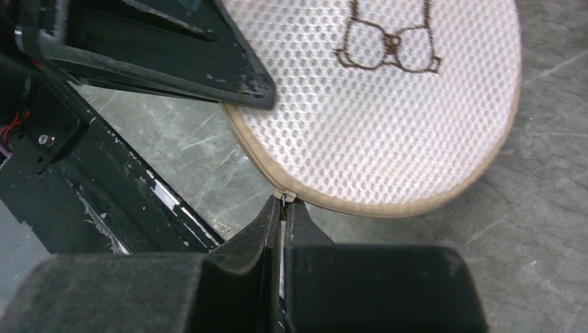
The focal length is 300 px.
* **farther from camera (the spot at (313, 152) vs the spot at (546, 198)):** The spot at (546, 198).
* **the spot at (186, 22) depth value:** 112 millimeters.
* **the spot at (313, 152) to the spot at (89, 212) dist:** 249 millimeters.
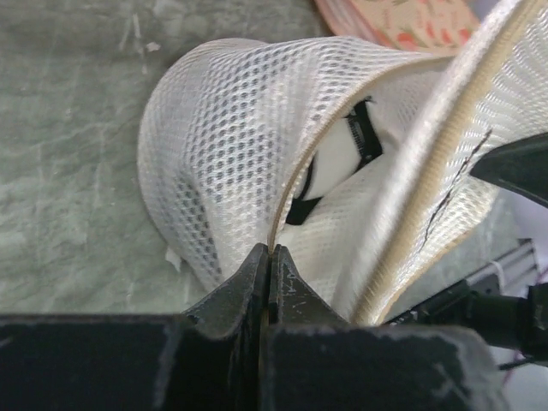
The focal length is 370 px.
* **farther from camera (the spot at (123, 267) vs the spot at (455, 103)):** The spot at (123, 267).
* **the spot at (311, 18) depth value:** 355 millimeters.
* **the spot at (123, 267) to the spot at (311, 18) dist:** 283 millimeters.
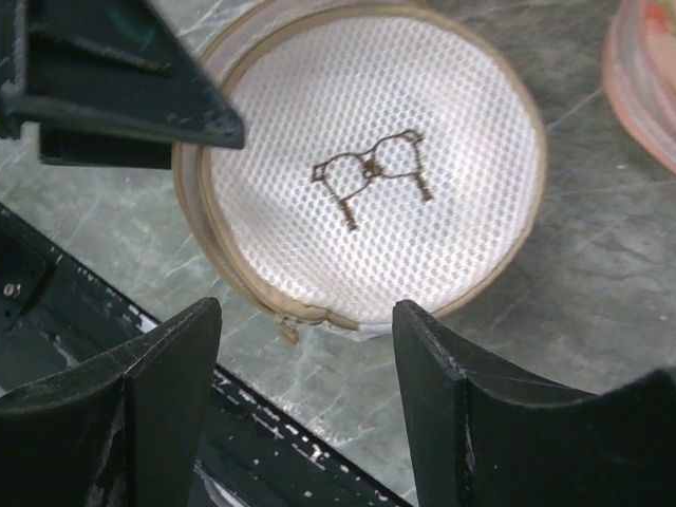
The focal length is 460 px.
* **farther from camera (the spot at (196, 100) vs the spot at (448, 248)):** The spot at (448, 248).
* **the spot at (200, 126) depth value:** 170 millimeters.
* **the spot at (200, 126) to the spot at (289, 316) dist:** 85 millimeters.
